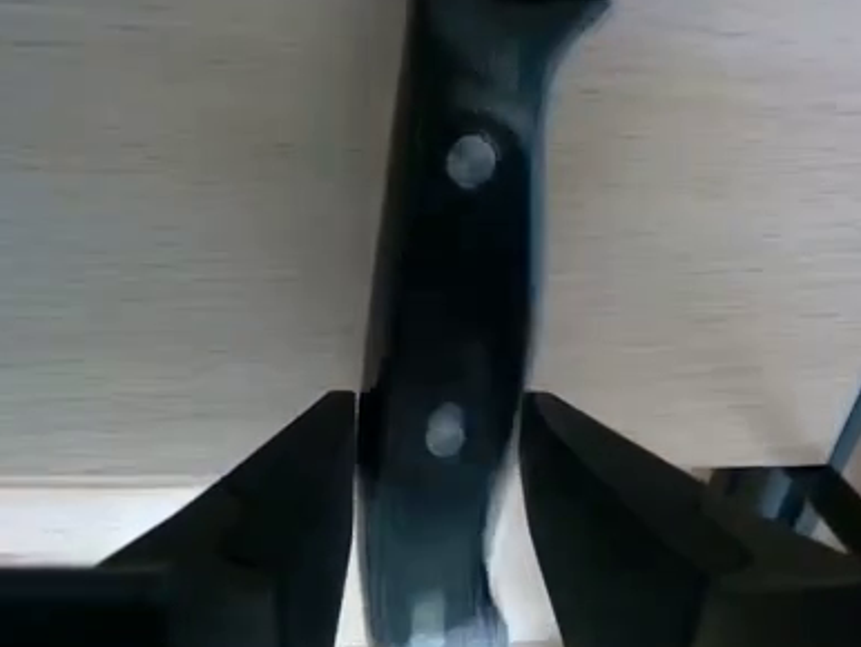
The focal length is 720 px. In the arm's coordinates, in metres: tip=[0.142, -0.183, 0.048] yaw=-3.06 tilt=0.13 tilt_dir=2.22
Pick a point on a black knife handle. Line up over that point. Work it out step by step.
Black knife handle: pixel (442, 317)
Where the gripper would land: (441, 421)
Error right in the image ≈ -0.002 m
Error up in the image ≈ 0.021 m
Image right, in the arm's axes = (cos(yaw), sin(yaw)) = (cos(-3.06), sin(-3.06)) = (-0.997, -0.082)
Image up, in the arm's axes = (-sin(yaw), cos(yaw)) = (0.082, -0.997)
Move = error right × image right + error up × image up = -0.002 × (-0.997, -0.082) + 0.021 × (0.082, -0.997) = (0.004, -0.021) m
New position = tip + move = (0.142, -0.183) + (0.004, -0.021) = (0.146, -0.204) m
Distance to move = √(0.004² + (-0.021)²) = 0.021 m
Already lined up (within 0.02 m)? 0.021 ≥ 0.02, so no
